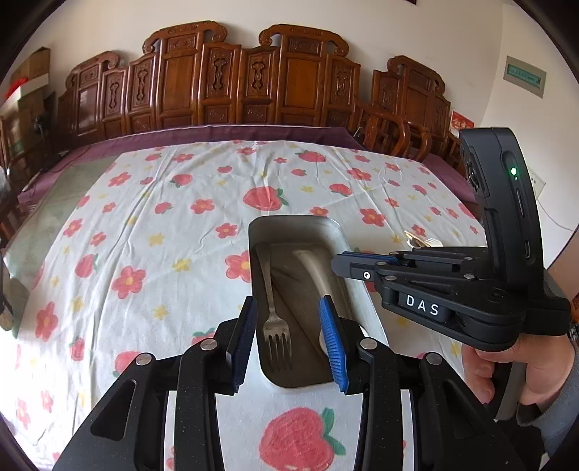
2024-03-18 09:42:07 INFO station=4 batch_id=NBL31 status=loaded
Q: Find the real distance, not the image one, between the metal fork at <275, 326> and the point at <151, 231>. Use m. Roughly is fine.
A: 0.25 m.
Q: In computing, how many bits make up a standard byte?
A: A standard byte is made up of eight bits.
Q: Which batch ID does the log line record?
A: The log line records batch ID NBL31.
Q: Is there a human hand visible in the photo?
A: Yes, a hand is visible on the right side of the photo.
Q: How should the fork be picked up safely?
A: By the handle, away from the tines.
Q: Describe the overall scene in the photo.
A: A black gripper, with a hand at the right edge of the view, is over a table covered in a white cloth with red floral and fruit prints. A dark grey tray on the table holds a fork and another utensil. Carved wooden seating with dark purplish cushions stands behind the table.
